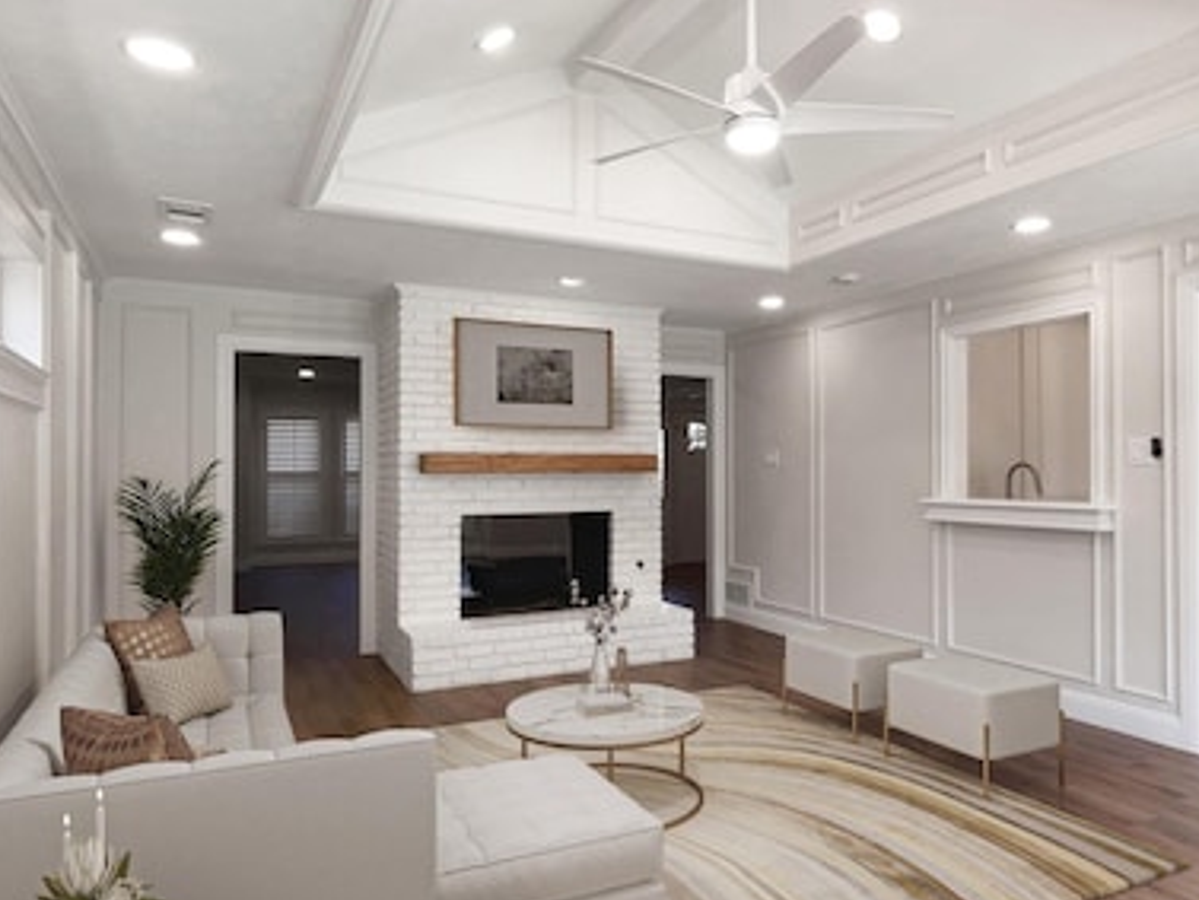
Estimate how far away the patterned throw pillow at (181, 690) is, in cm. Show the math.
Edges: (136, 697), (229, 677)
Physical size ≈ 34.3 cm
Apparent size = sqrt((229 - 136)^2 + (697 - 677)^2) = 95 px
Focal length ≈ 910 px
Depth = focal length * physical size / apparent size = 910 * 34.3 / 95 = 328.6 cm
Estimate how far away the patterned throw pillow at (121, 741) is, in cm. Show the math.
Edges: (59, 742), (167, 742)
Physical size ≈ 24.0 cm
Apparent size = 167 - 59 = 108 px
Depth = focal length * physical size / apparent size = 910 * 24.0 / 108 = 202.2 cm
